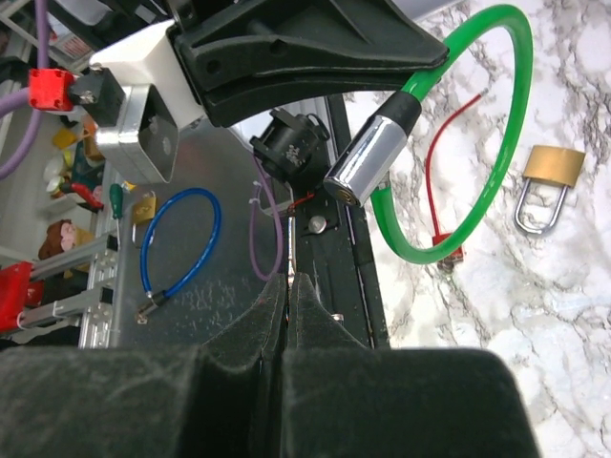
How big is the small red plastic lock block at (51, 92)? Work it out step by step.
Physical size ≈ 1.9 cm
Edges: (51, 69), (51, 110)
Apparent size = 110 - 69 = 41 px
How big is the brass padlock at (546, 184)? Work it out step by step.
Physical size ≈ 11.2 cm
Edges: (529, 233), (560, 148)
Apparent size = √((560 - 529)² + (233 - 148)²) = 90 px
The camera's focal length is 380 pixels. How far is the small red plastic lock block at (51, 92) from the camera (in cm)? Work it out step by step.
Depth = focal length · physical size / apparent size = 380 · 1.9 / 41 = 17.6 cm
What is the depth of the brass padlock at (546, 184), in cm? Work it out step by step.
Depth = focal length · physical size / apparent size = 380 · 11.2 / 90 = 47.3 cm
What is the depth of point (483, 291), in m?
0.452
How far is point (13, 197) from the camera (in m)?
2.212
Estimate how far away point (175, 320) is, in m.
0.652
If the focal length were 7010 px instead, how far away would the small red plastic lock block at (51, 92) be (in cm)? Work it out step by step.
Depth = focal length · physical size / apparent size = 7010 · 1.9 / 41 = 324.9 cm
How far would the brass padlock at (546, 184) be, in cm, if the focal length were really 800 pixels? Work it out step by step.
Depth = focal length · physical size / apparent size = 800 · 11.2 / 90 = 99.6 cm
